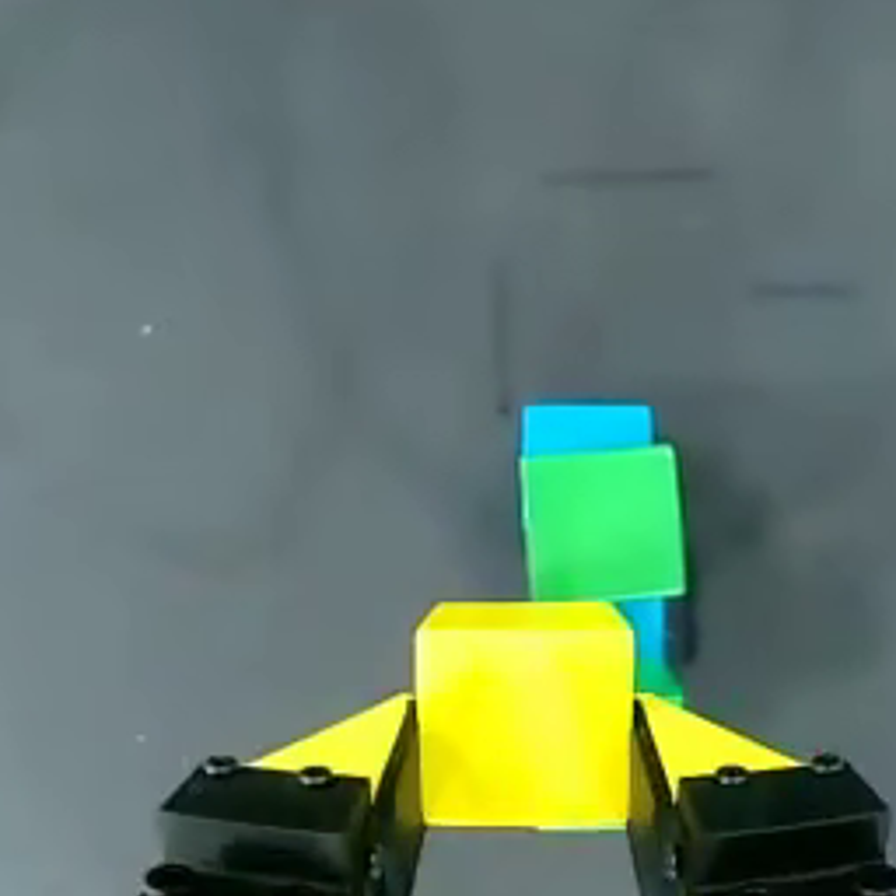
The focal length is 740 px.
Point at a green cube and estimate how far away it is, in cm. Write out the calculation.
Position in the image: (603, 512)
Endpoints: (527, 532), (680, 519)
Apparent size = √((680 − 527)² + (532 − 519)²) = 154 px
Physical size ≈ 3.0 cm
Distance = focal length × physical size ÷ apparent size = 740 × 3.0 ÷ 154 = 14.4 cm
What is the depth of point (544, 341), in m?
0.202
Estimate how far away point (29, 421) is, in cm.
20.1
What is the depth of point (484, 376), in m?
0.201
